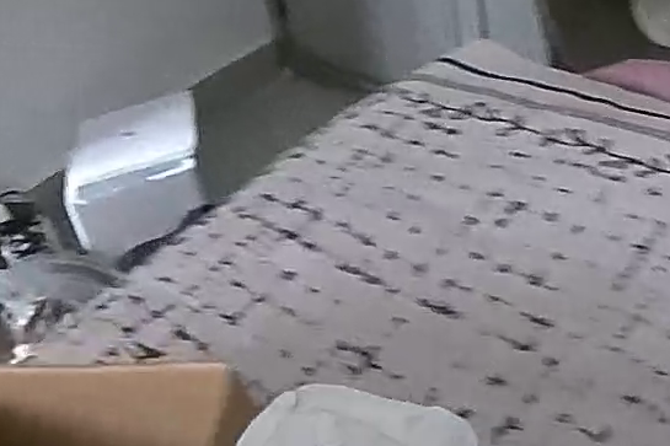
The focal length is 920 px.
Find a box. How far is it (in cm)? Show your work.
Pixel: (132, 184)
Opposite edges: (65, 200), (196, 160)
Apparent size = √((196 - 65)² + (200 - 160)²) = 137 px
Actual size ≈ 20.6 cm
Distance from the camera = focal length · actual size / apparent size = 920 · 20.6 / 137 = 138.3 cm
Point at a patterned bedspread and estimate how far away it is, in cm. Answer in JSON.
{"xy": [583, 268], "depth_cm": 46.3}
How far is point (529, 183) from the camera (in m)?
0.519
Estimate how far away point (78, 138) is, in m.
1.499
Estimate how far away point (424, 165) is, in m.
0.559
